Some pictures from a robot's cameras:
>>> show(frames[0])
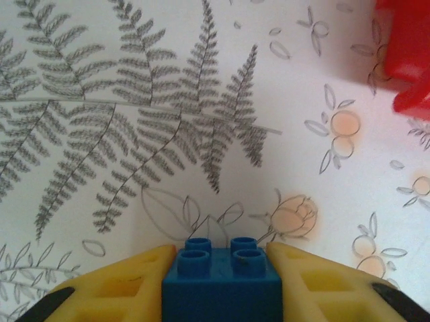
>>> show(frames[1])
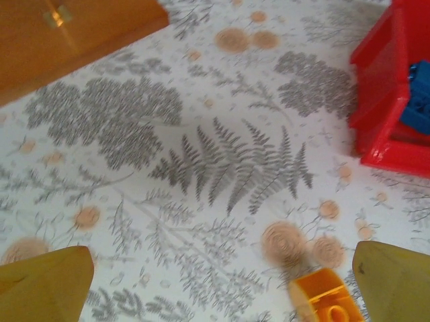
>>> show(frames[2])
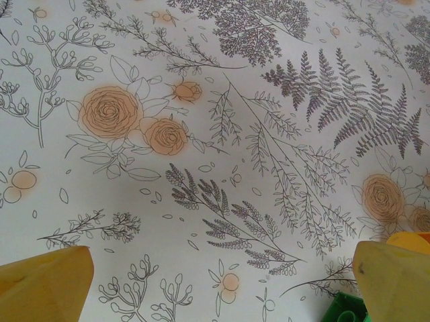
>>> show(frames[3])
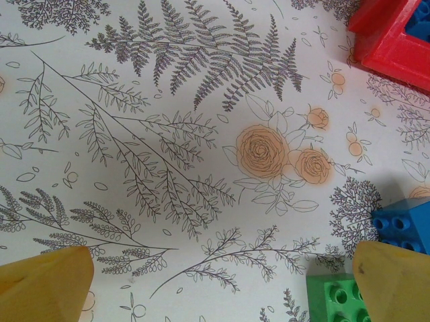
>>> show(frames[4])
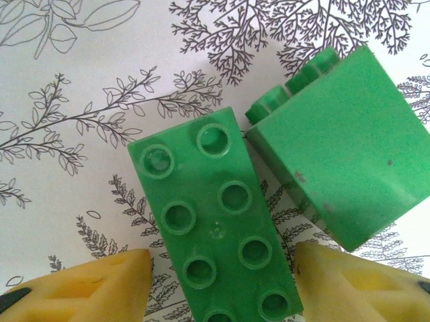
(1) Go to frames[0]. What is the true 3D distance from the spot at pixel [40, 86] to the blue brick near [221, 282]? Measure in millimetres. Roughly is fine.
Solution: 96 mm
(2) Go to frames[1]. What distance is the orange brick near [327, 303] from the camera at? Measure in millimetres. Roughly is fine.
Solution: 185 mm
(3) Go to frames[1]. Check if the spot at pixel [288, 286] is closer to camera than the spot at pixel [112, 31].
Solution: yes
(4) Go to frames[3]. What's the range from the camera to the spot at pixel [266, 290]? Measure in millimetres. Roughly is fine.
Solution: 163 mm
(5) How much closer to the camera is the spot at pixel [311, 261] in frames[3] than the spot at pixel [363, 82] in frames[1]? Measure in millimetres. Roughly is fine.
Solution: 120 mm
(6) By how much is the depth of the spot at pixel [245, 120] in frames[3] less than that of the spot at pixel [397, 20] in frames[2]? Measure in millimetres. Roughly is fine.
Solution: 86 mm
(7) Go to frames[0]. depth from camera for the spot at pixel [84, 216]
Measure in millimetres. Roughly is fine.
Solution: 97 mm
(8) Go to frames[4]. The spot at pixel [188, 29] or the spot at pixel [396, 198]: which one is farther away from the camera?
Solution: the spot at pixel [188, 29]
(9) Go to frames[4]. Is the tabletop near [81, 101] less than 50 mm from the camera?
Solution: no
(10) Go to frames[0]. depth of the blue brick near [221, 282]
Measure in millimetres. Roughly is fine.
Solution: 72 mm
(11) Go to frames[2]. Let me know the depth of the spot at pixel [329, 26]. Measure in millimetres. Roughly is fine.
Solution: 248 mm
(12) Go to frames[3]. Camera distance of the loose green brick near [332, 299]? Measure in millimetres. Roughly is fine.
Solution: 150 mm
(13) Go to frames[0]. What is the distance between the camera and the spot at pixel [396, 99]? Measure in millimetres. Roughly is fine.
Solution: 87 mm
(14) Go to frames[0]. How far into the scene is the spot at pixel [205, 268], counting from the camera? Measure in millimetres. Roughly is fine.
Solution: 77 mm
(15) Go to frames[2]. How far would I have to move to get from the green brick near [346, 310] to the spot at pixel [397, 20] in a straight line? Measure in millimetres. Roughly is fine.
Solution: 288 mm
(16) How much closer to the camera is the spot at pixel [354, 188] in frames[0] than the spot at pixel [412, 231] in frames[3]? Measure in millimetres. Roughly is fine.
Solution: 59 mm
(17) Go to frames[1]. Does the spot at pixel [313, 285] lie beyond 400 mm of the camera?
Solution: no
